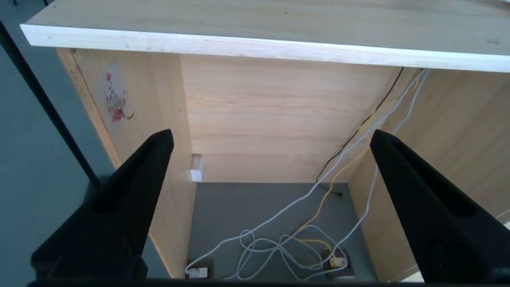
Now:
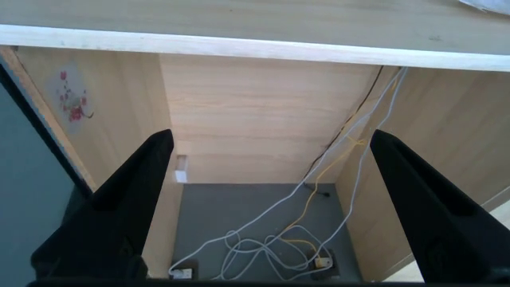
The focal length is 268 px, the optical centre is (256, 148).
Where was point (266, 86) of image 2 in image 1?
[285, 86]
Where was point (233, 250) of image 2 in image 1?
[248, 249]
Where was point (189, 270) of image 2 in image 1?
[204, 269]
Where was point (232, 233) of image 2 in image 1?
[247, 232]
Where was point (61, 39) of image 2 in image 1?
[142, 44]
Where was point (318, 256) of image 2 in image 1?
[333, 256]
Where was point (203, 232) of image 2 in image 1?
[218, 231]
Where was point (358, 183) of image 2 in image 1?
[374, 184]
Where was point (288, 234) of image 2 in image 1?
[303, 234]
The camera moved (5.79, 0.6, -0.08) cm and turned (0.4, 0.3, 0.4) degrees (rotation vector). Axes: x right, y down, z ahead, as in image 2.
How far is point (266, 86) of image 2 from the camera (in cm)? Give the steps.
In image 1: (285, 86)
Lens distortion: small
Corrected for the turn = (285, 86) rotated by (-0.4, -0.3, -0.4) degrees = (283, 88)
Parallax in x = 283 - 266 = 17 px
Pixels from centre = 283 - 256 = 27 px
Depth = (focal length * move right - pixels from centre * move ahead) / parallax = (268 * 5.79 - 27 * (-0.08)) / 17 = (1551.72 - (-2.16)) / 17 = 1553.88 / 17 = 91.4 cm
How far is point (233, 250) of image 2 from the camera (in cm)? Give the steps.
In image 1: (248, 249)
Lens distortion: small
Corrected for the turn = (248, 249) rotated by (-0.4, -0.3, -0.4) degrees = (247, 251)
Parallax in x = 247 - 233 = 14 px
Pixels from centre = 247 - 256 = -9 px
Depth = (focal length * move right - pixels from centre * move ahead) / parallax = (268 * 5.79 - (-9) * (-0.08)) / 14 = (1551.72 - 0.72) / 14 = 1551 / 14 = 110.8 cm
